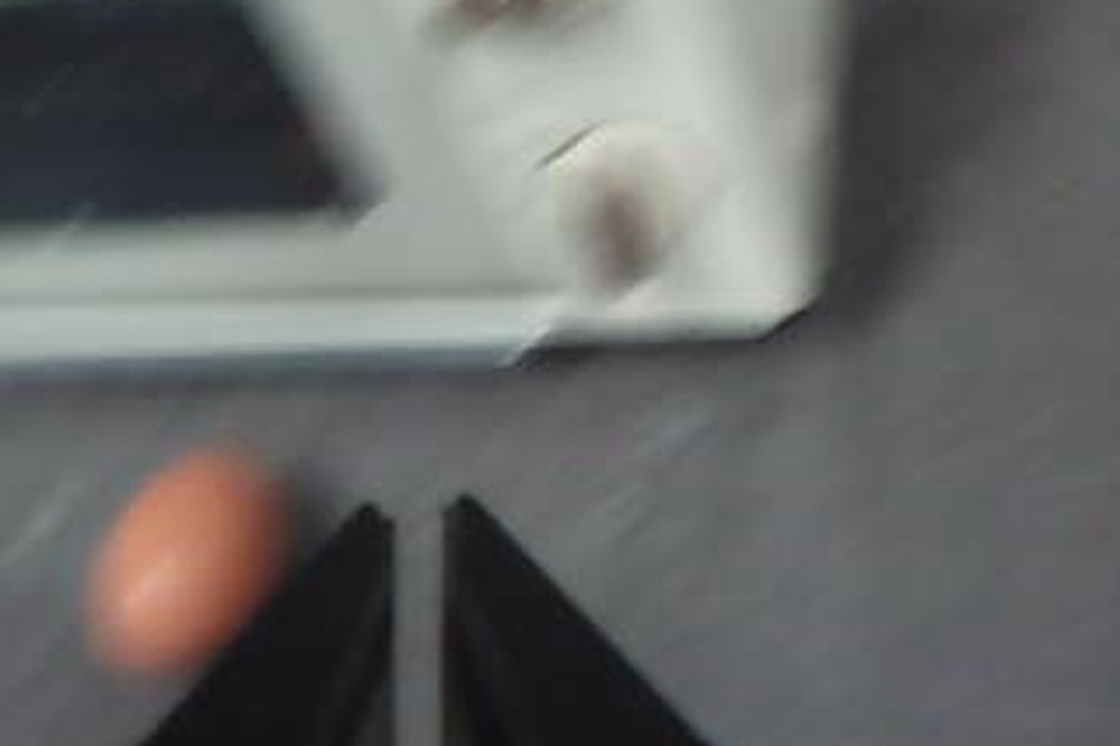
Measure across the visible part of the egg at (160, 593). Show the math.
Actual size ≈ 6.8 cm
Opposite edges: (102, 663), (268, 468)
Size in pixels = sqrt((268 - 102)^2 + (663 - 468)^2) = 256 px
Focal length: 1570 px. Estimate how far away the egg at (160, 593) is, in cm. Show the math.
Distance = focal length * actual size / size in pixels = 1570 * 6.8 / 256 = 41.7 cm
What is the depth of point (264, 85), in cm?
38.1
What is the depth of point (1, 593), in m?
0.450
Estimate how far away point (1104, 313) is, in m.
0.394
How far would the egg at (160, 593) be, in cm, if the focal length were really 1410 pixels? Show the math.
Distance = focal length * actual size / size in pixels = 1410 * 6.8 / 256 = 37.5 cm
